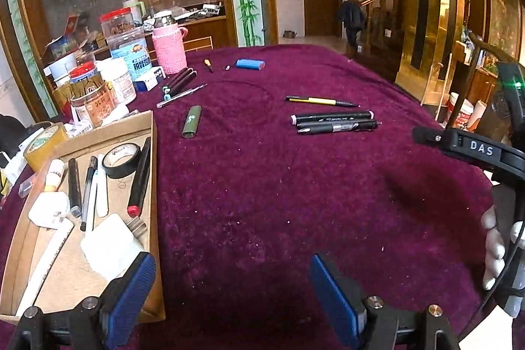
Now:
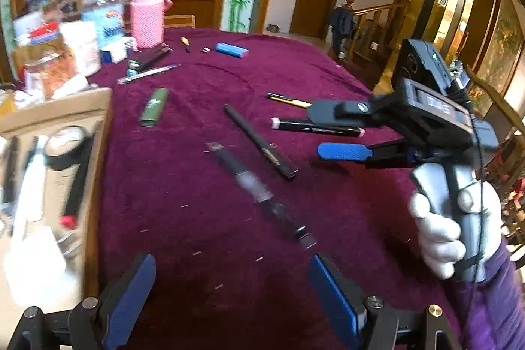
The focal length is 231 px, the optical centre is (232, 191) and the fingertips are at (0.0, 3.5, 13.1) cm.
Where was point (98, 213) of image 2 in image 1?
[157, 203]
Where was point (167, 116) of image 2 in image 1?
[202, 127]
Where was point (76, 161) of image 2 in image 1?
[133, 169]
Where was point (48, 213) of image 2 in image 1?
[113, 209]
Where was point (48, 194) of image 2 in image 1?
[111, 197]
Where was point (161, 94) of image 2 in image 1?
[195, 110]
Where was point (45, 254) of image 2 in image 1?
[117, 235]
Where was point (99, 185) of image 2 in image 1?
[156, 184]
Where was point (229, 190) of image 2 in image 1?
[259, 177]
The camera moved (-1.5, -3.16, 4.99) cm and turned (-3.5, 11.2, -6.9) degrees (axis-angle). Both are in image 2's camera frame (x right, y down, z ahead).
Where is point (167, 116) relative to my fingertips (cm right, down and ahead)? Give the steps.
In image 1: (202, 127)
Lens distortion: too large to triangulate
Depth ≈ 27.4 cm
Right of the camera ≈ -8.4 cm
Down from the camera ≈ -9.5 cm
From the fingertips = (right, down, depth) − fingertips = (-8.4, -9.5, 27.4) − (0.0, 3.5, 13.1) = (-8.4, -13.0, 14.3) cm
Between the fingers? no
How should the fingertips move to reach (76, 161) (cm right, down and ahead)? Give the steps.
In image 1: (133, 169)
Lens distortion: too large to triangulate
Depth ≈ 19.9 cm
Right of the camera ≈ -16.3 cm
Down from the camera ≈ -3.1 cm
From the fingertips = (right, down, depth) − fingertips = (-16.3, -3.1, 19.9) − (0.0, 3.5, 13.1) = (-16.3, -6.6, 6.8) cm
Between the fingers? no
